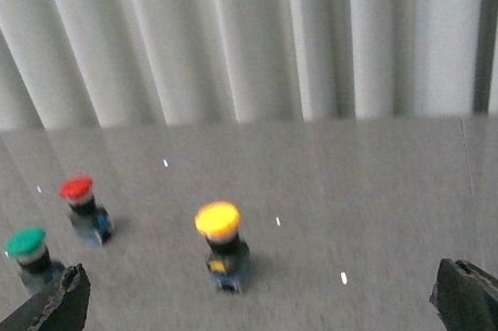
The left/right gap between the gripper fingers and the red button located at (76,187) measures 161 millimeters left.
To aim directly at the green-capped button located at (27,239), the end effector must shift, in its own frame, down.
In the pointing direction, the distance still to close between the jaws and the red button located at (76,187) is 327 millimeters.
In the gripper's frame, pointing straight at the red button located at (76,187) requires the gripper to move down.
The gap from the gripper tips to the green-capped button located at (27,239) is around 352 millimeters.
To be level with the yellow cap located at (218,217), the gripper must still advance 222 millimeters.
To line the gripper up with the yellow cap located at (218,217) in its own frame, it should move 6 millimeters left and 140 millimeters down.
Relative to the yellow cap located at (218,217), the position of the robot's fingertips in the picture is lower.
